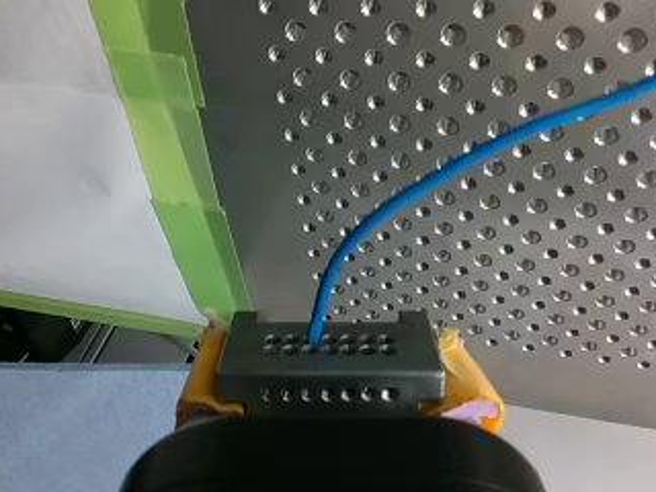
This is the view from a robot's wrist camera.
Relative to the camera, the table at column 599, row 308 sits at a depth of 12.5 in.
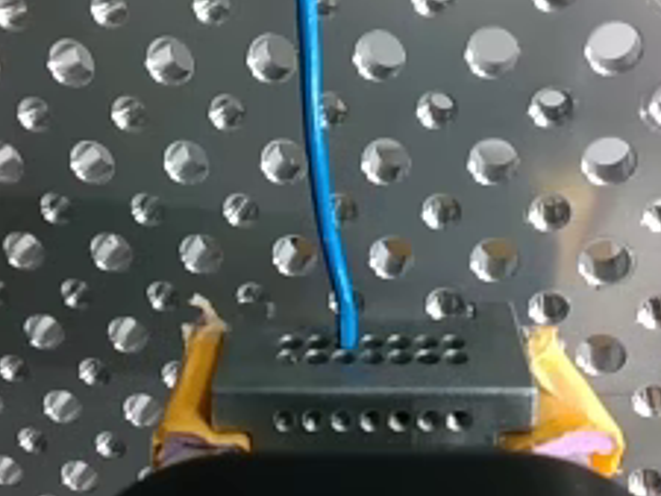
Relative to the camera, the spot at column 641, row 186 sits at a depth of 6.2 in.
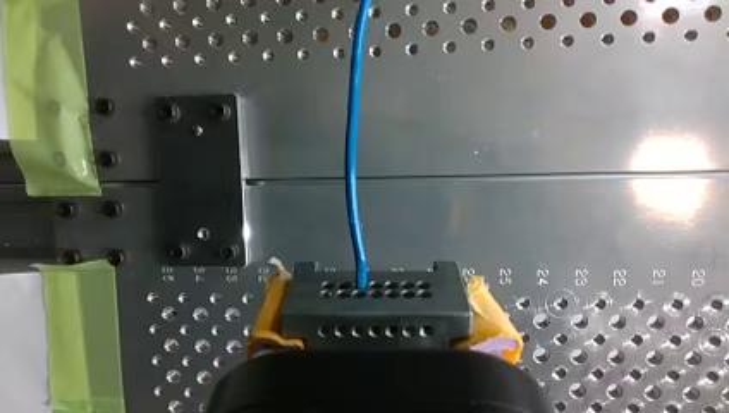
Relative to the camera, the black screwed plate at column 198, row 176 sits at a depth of 11.9 in.
